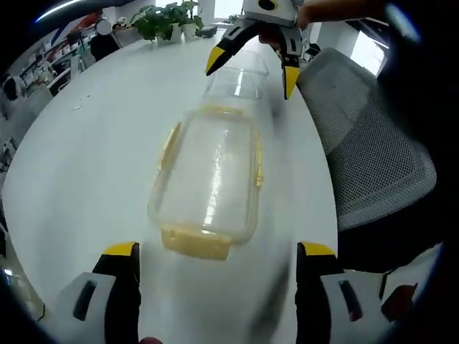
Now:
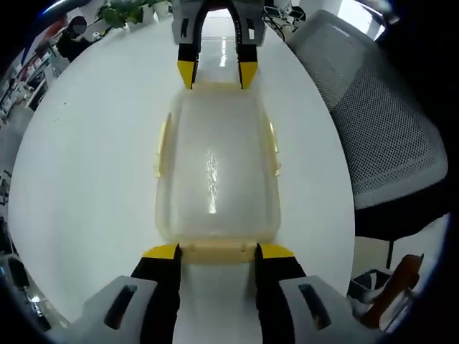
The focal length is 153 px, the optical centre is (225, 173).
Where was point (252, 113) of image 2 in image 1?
[249, 136]
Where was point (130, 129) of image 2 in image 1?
[145, 129]
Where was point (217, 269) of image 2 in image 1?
[190, 259]
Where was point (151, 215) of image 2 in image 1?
[145, 200]
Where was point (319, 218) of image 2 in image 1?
[296, 234]
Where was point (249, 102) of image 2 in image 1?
[249, 127]
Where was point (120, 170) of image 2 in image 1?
[129, 159]
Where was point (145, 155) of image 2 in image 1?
[152, 152]
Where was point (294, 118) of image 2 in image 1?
[286, 145]
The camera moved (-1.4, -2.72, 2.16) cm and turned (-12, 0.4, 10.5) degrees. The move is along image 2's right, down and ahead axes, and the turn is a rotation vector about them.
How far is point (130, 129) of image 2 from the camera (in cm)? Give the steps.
In image 1: (145, 129)
Lens distortion: too large to triangulate
Estimated depth ≈ 16.3 cm
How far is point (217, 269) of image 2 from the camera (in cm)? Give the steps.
In image 1: (190, 259)
Lens distortion: too large to triangulate
Estimated depth ≈ 11.7 cm
